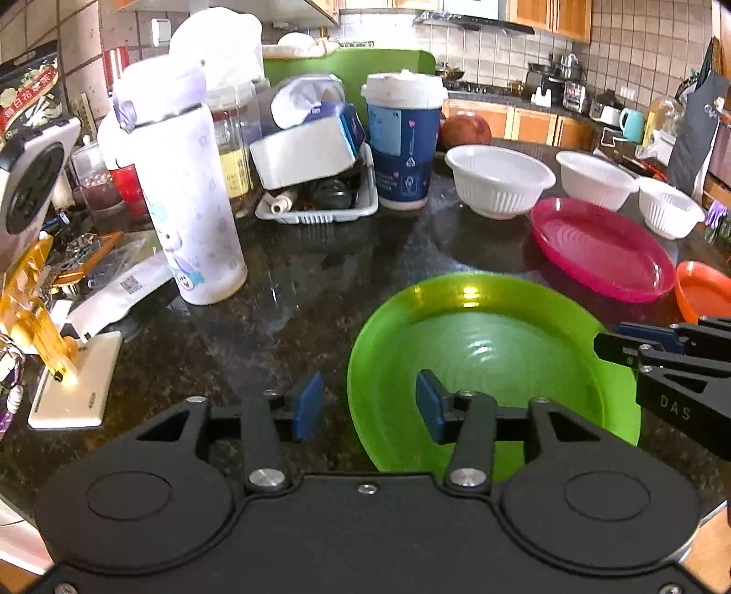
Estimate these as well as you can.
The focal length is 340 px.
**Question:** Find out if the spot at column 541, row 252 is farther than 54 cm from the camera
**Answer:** nope

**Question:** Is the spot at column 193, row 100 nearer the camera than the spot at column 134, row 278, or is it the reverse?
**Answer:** spot at column 193, row 100

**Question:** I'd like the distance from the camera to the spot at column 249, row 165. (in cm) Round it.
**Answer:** 33

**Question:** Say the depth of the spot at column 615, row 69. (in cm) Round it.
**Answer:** 166

